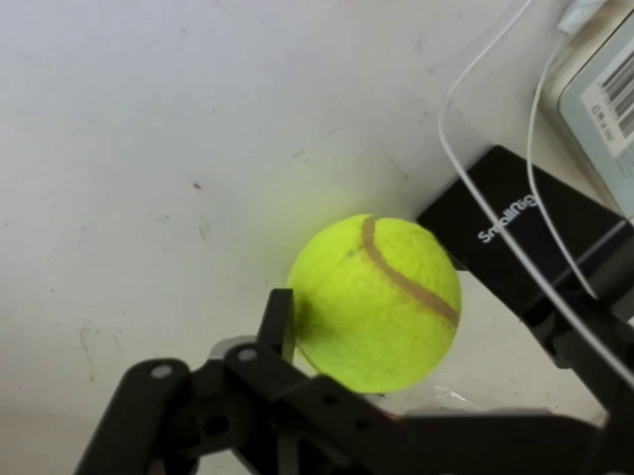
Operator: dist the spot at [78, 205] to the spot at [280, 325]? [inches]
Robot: about 2.7 in
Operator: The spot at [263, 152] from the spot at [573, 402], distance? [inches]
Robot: about 15.7 in
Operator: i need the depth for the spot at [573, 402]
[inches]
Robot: about 16.5 in
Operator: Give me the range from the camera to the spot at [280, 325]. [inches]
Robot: about 5.2 in
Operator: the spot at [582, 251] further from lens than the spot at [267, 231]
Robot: no
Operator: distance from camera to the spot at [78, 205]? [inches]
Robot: about 5.6 in
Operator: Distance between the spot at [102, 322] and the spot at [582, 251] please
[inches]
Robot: about 6.3 in
